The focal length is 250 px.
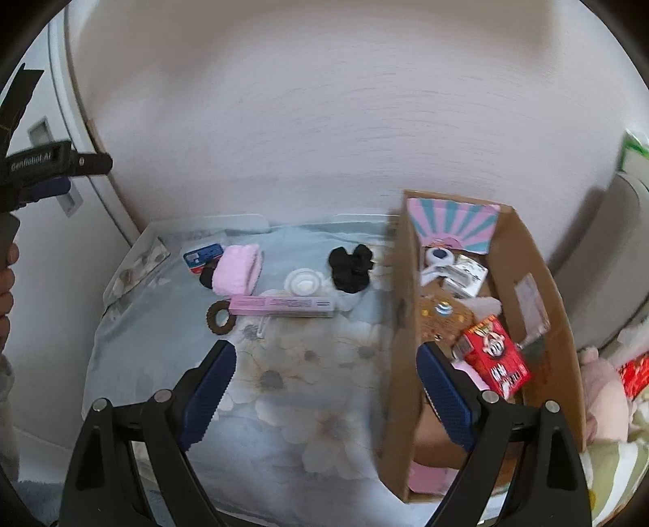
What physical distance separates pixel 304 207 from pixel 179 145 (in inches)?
9.04

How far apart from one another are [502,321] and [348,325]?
207 millimetres

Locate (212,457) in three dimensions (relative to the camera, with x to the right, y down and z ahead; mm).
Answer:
(-125, 202, 201)

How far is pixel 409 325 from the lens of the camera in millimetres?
198

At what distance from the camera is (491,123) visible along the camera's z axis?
0.711 feet

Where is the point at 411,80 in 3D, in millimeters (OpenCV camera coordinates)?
(99, -222, 204)

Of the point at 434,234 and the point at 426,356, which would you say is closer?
the point at 426,356

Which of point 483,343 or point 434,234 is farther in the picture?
point 434,234

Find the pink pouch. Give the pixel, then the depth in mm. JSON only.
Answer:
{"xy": [237, 270], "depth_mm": 320}

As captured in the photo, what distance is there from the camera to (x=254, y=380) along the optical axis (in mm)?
261

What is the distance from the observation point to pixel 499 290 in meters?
0.275

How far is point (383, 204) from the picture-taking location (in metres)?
0.354

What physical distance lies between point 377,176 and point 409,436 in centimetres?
30.7

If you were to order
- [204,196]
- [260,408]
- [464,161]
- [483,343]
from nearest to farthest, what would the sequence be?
[483,343] < [260,408] < [464,161] < [204,196]

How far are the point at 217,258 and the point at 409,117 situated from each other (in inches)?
13.09

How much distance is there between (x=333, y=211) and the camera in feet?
1.231

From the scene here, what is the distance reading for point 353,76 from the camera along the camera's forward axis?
0.213 meters

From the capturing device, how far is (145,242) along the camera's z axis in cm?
41.7
